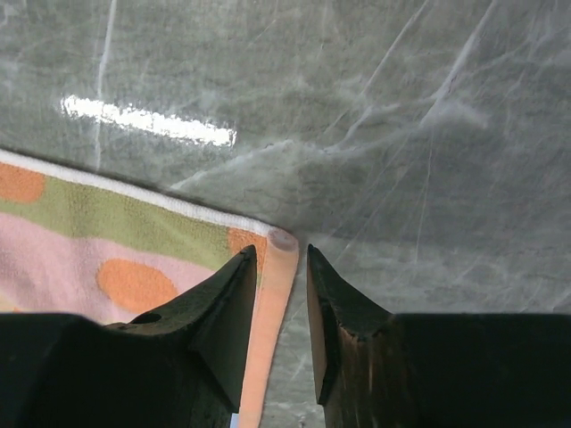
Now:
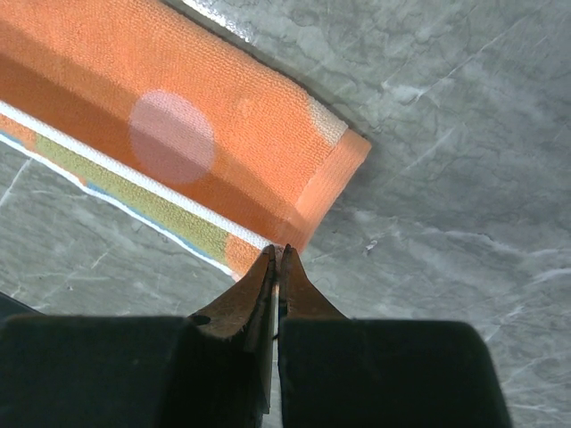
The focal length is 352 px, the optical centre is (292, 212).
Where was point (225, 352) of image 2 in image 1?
on the gripper
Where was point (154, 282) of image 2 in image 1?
out of view
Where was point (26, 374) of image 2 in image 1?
on the gripper
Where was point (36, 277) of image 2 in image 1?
out of view
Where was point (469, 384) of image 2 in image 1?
on the gripper
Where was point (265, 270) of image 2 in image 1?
on the gripper
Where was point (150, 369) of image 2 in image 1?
on the gripper
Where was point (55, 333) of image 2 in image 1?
on the gripper
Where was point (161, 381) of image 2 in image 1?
on the gripper
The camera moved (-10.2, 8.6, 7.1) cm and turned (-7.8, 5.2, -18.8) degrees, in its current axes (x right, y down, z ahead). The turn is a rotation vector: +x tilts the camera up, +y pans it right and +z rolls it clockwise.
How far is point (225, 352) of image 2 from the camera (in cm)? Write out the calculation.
Same point in image 1: it moves with the camera, so can't triangulate
Depth ≈ 4.7 cm
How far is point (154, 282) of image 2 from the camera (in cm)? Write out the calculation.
Same point in image 1: out of view, so can't triangulate
Depth ≈ 26.3 cm
